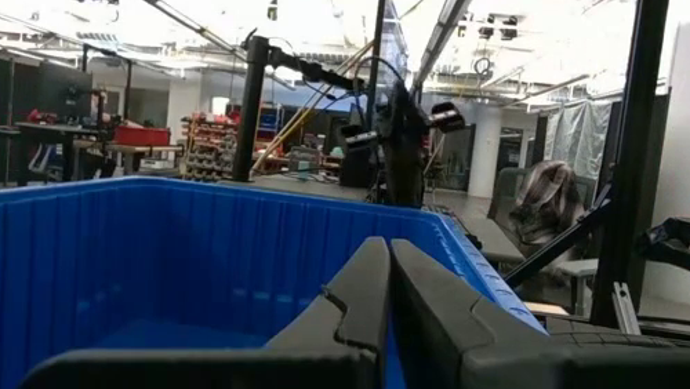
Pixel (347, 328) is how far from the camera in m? 0.06
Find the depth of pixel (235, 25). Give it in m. 4.88
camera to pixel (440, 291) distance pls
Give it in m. 0.08
